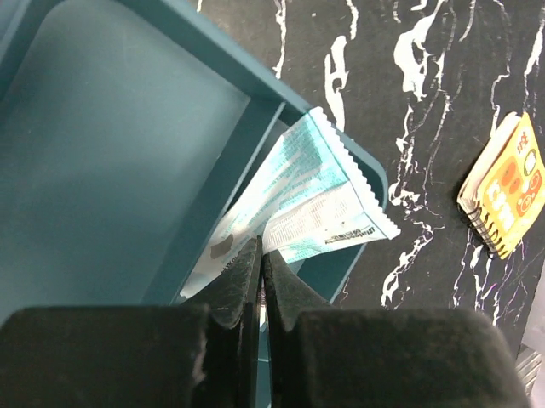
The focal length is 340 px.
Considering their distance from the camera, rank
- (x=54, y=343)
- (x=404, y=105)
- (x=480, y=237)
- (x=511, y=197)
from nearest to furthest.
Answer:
(x=54, y=343)
(x=404, y=105)
(x=511, y=197)
(x=480, y=237)

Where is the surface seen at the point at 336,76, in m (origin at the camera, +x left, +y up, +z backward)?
(-0.034, 0.062, -0.159)

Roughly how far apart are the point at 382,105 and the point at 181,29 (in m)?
0.12

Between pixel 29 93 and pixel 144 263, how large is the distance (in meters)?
0.07

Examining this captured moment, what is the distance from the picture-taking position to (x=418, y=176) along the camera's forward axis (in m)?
0.21

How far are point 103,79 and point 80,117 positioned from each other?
0.050 ft

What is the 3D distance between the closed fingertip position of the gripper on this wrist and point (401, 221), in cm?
11.5

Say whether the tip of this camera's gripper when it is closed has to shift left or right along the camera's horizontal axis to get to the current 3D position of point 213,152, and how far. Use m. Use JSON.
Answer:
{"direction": "left", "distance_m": 0.020}

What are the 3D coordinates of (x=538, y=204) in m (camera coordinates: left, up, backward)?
(-0.238, 0.002, -0.288)

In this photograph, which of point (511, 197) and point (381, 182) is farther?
point (511, 197)

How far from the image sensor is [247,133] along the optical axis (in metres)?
0.13

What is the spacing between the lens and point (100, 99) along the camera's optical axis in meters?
0.11

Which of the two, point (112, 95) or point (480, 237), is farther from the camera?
point (480, 237)

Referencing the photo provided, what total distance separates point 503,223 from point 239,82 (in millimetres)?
251

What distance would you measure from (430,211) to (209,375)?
0.22 m

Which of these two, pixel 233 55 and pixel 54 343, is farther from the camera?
pixel 233 55

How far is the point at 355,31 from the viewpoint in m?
0.16

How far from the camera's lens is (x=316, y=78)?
153 mm

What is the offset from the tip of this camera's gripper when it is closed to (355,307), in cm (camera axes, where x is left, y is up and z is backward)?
(-6.2, -4.9, -7.5)

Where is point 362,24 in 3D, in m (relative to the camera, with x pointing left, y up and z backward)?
(-0.045, 0.086, -0.156)

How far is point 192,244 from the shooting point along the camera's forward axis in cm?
13.4

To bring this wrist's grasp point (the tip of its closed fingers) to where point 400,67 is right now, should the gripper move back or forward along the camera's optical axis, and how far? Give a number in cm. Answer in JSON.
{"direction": "forward", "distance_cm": 2.7}

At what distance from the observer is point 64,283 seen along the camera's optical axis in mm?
128

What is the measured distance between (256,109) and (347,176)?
0.152ft

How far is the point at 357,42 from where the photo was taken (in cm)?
15.8

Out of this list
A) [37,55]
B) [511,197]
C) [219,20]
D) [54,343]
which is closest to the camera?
[54,343]

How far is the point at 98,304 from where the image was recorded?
0.14 metres
